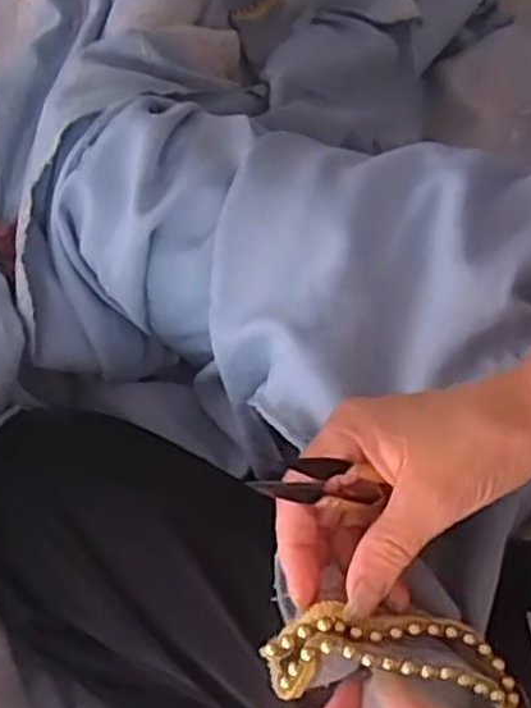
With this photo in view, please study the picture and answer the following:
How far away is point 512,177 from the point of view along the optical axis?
464mm

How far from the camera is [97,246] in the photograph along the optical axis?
1.549ft

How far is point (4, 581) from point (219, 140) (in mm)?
264

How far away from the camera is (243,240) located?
440mm

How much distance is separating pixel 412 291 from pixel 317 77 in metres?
0.279

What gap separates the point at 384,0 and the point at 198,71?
0.236m

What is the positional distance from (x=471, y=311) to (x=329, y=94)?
0.281 metres

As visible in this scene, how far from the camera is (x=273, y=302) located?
435 millimetres

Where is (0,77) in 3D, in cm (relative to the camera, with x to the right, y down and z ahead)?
(-17.6, -18.4, 55.8)

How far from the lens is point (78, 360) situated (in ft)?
1.672

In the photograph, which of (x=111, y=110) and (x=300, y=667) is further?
(x=111, y=110)

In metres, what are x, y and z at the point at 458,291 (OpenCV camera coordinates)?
(0.094, -0.031, 0.408)

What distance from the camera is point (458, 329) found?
1.318ft

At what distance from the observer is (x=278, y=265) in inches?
17.10

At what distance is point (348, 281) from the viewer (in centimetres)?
42.3

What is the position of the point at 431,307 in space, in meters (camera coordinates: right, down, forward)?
(0.081, -0.023, 0.409)

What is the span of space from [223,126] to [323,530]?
249 millimetres

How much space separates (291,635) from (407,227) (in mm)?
215

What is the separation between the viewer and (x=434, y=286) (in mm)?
413
